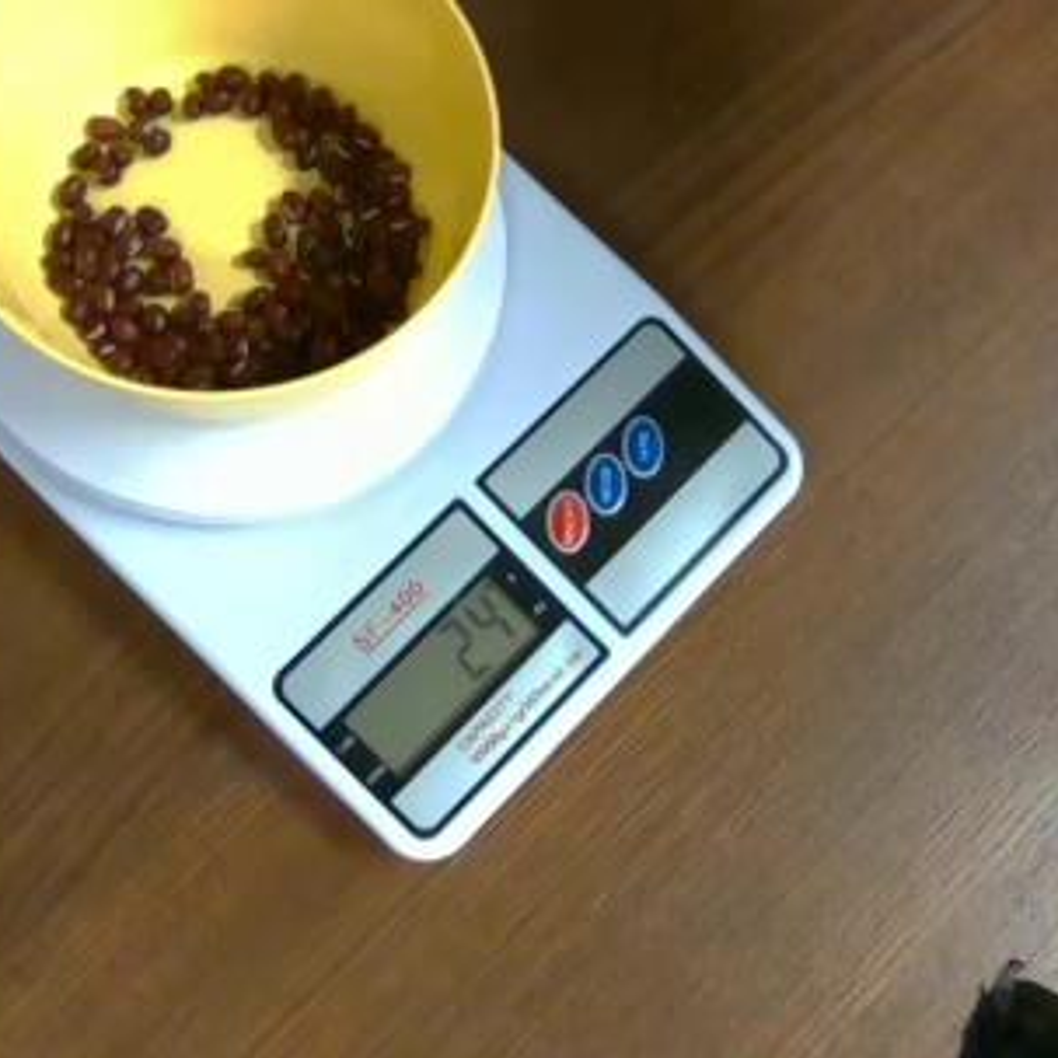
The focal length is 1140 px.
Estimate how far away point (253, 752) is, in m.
0.297
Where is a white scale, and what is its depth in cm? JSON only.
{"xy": [424, 556], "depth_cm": 28.7}
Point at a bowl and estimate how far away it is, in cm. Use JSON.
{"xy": [43, 57], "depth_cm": 25.6}
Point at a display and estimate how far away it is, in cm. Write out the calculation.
Position in the image: (476, 640)
Edge pixels: (371, 749), (512, 604)
Apparent span = sqrt((512 - 371)**2 + (749 - 604)**2) = 202 px
Physical span ~ 5.1 cm
Distance = focal length * physical span / apparent span = 1140 * 5.1 / 202 = 28.8 cm
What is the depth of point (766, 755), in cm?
30.6
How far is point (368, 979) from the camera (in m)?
0.289
